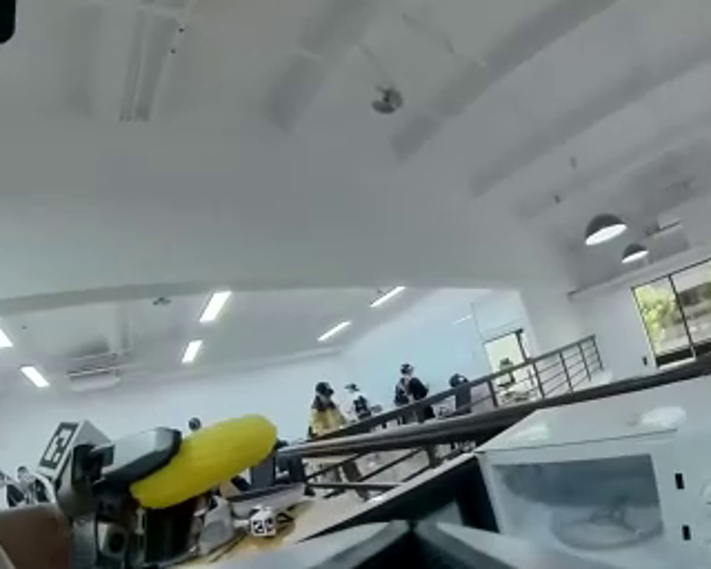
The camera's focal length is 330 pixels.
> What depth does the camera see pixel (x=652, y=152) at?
Its depth is about 336.3 cm.
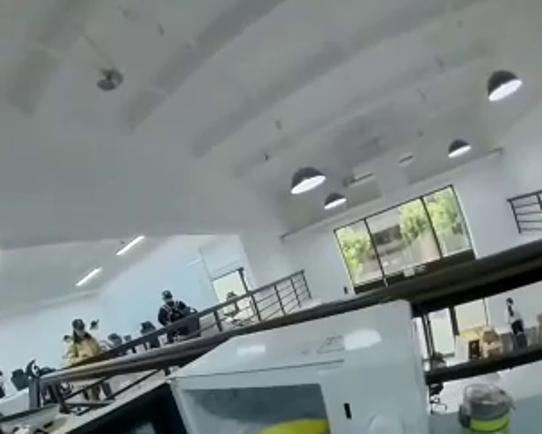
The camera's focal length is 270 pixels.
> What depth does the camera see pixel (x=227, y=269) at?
Its depth is about 523.8 cm.
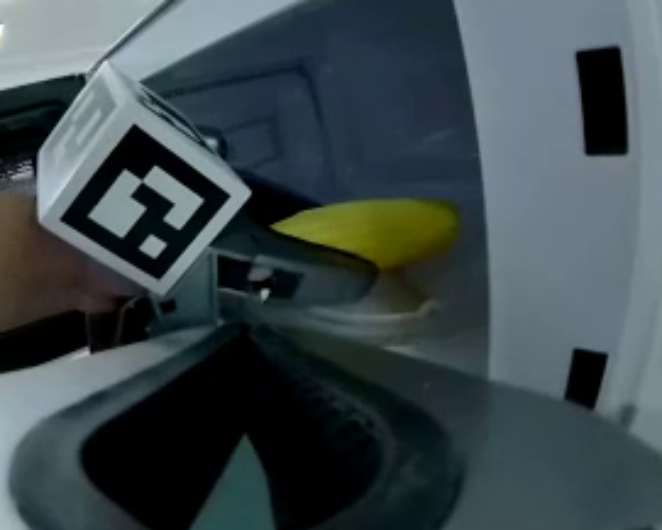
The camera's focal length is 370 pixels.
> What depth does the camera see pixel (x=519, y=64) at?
Its depth is about 7.3 cm.
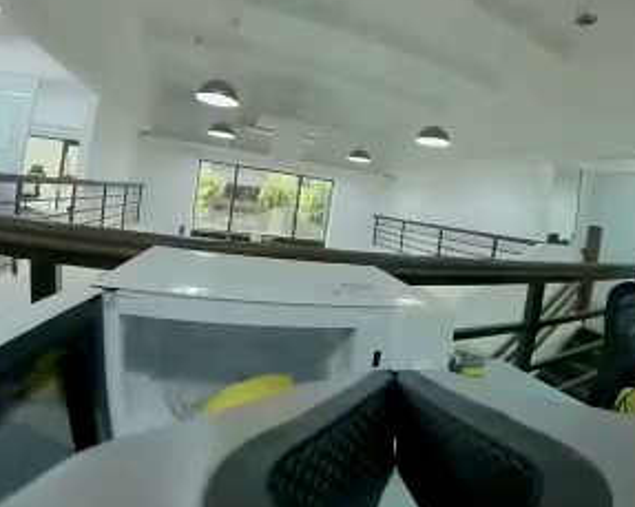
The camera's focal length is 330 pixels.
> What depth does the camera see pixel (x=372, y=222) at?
Its depth is about 659.1 cm.
